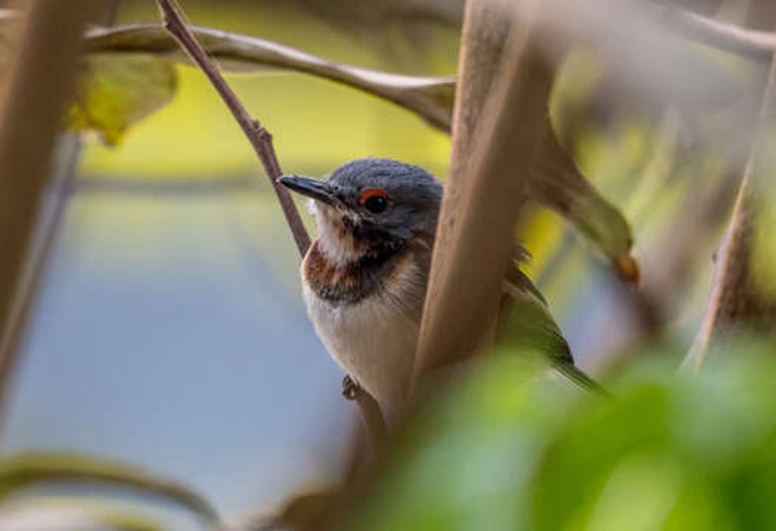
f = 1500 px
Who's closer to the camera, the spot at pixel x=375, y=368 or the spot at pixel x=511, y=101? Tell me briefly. Should be the spot at pixel x=511, y=101.
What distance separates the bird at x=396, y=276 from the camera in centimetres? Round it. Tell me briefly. Around 34 cm.
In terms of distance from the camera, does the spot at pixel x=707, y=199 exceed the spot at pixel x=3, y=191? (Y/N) Y
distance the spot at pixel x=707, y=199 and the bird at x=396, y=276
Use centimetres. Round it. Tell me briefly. 7 cm or so.
